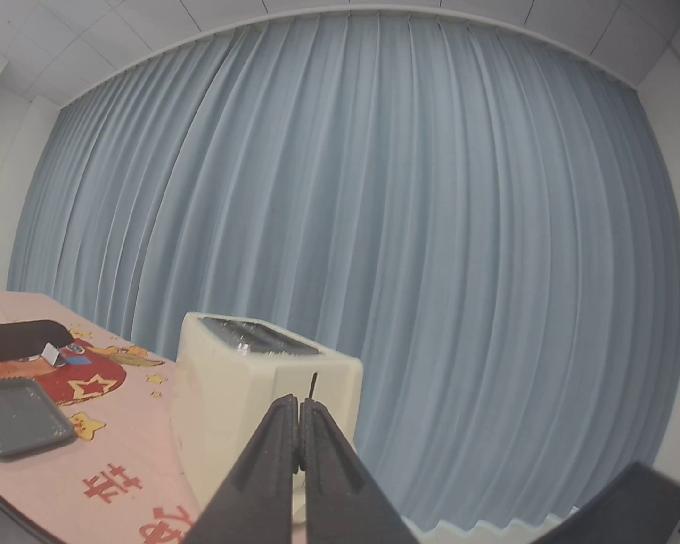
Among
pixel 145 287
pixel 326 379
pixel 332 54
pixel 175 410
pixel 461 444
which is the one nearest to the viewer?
pixel 326 379

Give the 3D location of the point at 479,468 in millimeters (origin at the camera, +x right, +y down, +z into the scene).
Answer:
(620, 816, 802)

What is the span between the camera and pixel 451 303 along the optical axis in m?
0.918

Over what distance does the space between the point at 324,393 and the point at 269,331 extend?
0.384ft

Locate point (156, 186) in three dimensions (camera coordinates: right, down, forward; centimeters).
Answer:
(-101.3, -49.4, 109.1)

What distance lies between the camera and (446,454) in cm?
82.7

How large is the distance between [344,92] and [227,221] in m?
0.880

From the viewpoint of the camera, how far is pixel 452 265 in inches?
36.82

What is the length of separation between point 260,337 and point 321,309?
2.409ft

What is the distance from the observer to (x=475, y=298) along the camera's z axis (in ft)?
2.998

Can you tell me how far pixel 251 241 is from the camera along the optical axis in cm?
99.4

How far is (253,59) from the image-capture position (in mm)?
1167

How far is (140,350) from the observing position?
0.443 m

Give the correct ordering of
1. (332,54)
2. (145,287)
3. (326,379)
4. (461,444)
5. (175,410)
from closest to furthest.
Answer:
(326,379)
(175,410)
(461,444)
(145,287)
(332,54)

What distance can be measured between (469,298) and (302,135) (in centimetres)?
102.8

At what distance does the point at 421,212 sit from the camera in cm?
96.8

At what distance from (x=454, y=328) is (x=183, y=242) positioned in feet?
4.050

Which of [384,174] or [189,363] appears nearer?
[189,363]

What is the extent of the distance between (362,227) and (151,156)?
130.8 cm

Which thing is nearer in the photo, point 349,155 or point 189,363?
point 189,363

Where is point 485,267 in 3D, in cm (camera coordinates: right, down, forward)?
(58.2, -1.8, 92.3)

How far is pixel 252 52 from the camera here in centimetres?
116.4

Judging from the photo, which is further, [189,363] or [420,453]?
[420,453]
